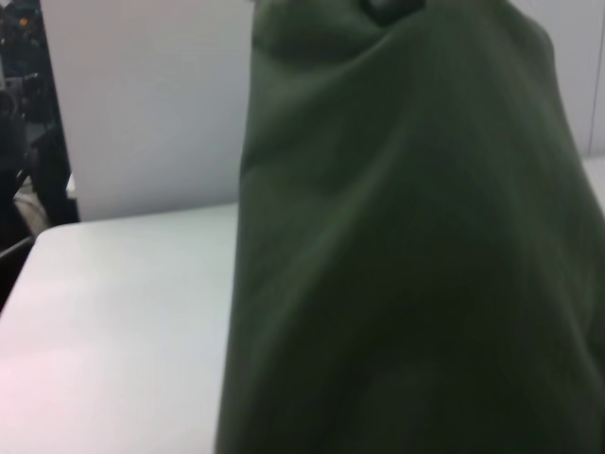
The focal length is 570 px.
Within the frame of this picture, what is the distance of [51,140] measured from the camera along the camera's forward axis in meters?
1.749

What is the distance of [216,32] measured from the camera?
29.45 inches

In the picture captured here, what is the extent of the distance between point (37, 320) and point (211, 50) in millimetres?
421

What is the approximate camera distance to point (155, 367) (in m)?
0.408

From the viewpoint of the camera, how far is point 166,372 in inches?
15.82

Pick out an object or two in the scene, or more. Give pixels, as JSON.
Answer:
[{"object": "lifted shirt", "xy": [407, 246]}]

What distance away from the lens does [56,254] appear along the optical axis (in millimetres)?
633

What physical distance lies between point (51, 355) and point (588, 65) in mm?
846

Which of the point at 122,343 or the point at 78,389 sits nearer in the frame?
the point at 78,389

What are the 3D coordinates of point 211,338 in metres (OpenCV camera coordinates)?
(-0.075, 0.084, 0.444)

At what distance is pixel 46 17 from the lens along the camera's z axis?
707 millimetres

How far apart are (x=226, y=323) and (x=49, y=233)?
1.157ft

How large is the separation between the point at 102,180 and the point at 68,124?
0.082m

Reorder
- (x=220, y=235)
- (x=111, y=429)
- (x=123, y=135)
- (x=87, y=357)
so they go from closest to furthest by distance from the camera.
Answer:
(x=111, y=429)
(x=87, y=357)
(x=220, y=235)
(x=123, y=135)

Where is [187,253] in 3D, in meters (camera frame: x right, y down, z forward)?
(-0.129, 0.027, 0.618)

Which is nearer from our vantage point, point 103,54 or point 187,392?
point 187,392

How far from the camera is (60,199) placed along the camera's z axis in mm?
1825

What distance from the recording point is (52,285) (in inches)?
21.89
